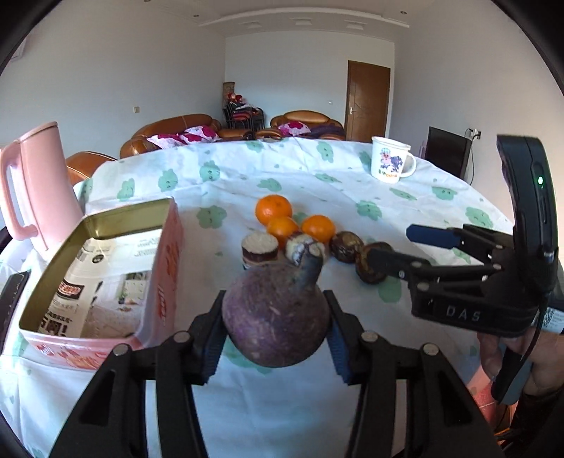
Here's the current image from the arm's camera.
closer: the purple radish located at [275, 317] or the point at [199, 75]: purple radish located at [275, 317]
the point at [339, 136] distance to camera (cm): 326.1
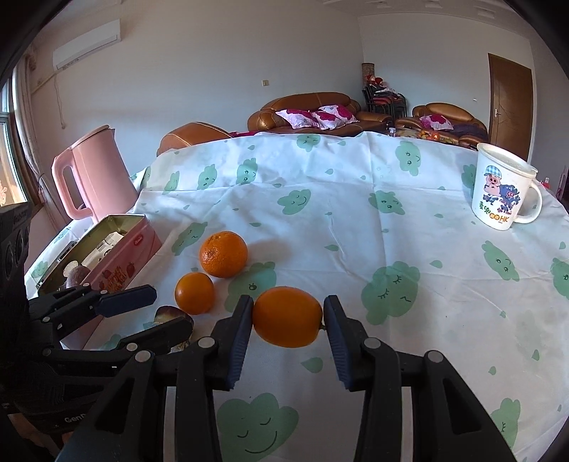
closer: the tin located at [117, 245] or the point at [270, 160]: tin located at [117, 245]
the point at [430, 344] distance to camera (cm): 11.9
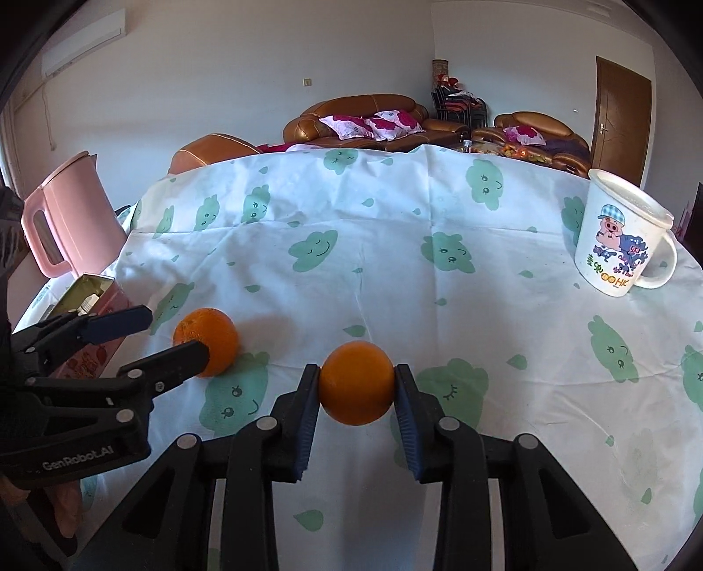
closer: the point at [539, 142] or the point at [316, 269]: point at [316, 269]
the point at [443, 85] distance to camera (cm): 277.9
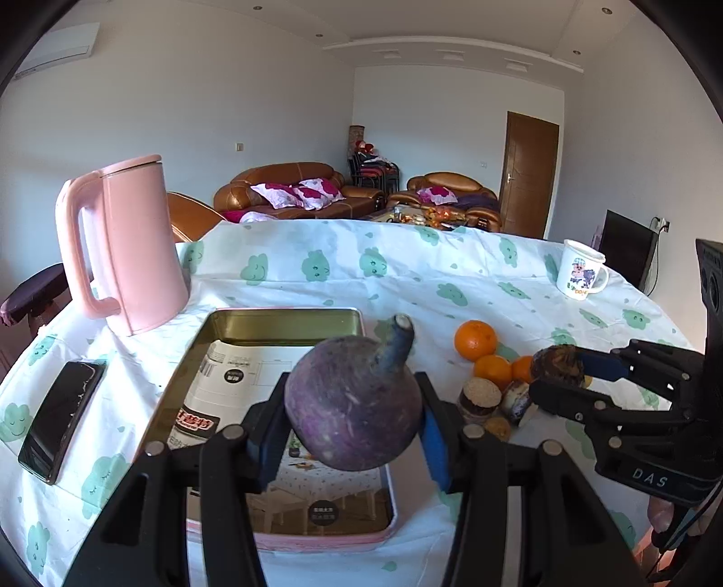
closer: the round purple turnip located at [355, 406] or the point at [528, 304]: round purple turnip located at [355, 406]
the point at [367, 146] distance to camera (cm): 384.6
